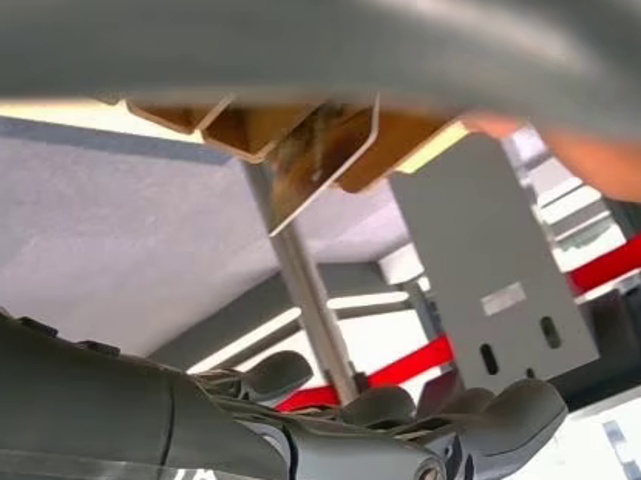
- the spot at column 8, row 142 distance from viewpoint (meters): 1.70
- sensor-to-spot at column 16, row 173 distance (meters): 1.83
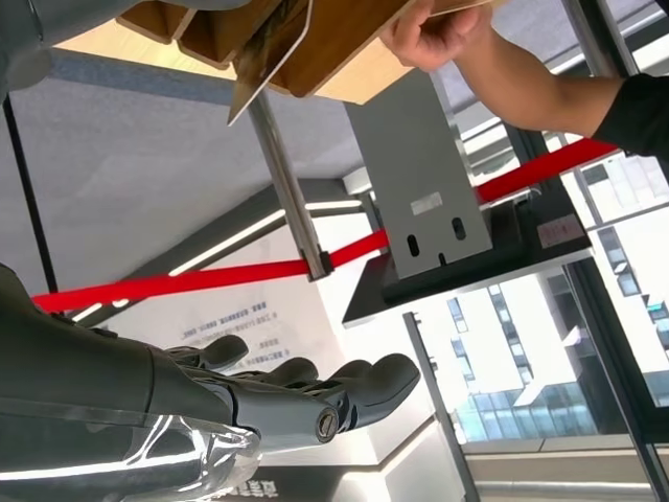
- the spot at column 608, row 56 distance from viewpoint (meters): 0.84
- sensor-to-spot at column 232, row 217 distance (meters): 3.41
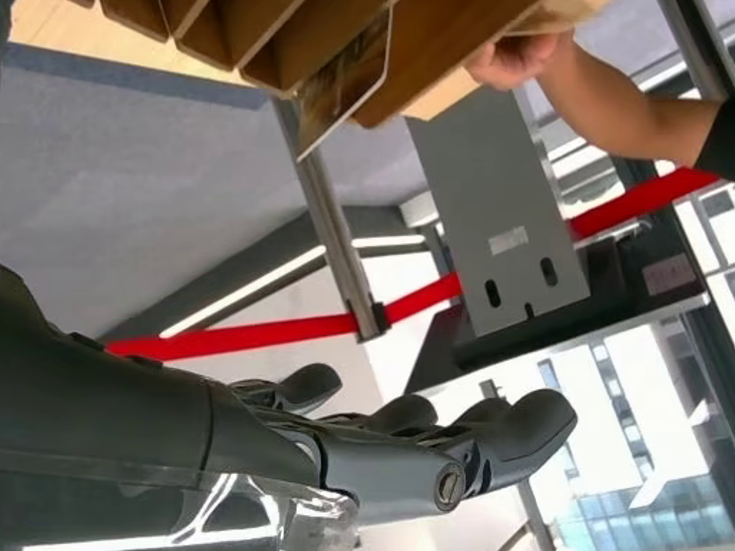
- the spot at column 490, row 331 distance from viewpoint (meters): 1.03
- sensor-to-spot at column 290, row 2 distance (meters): 0.21
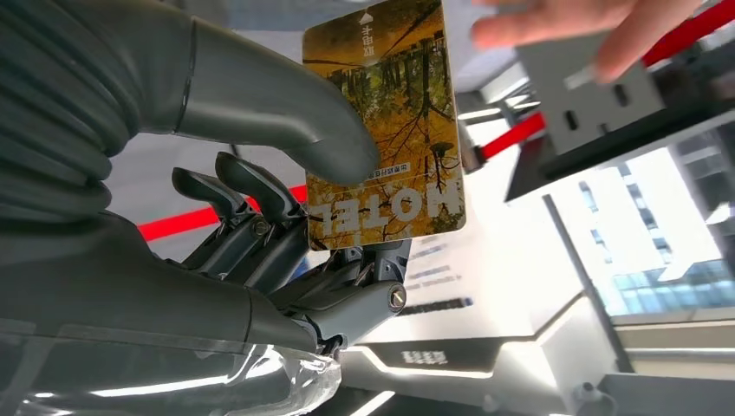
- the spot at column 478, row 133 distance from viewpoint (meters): 3.29
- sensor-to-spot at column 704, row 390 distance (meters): 2.62
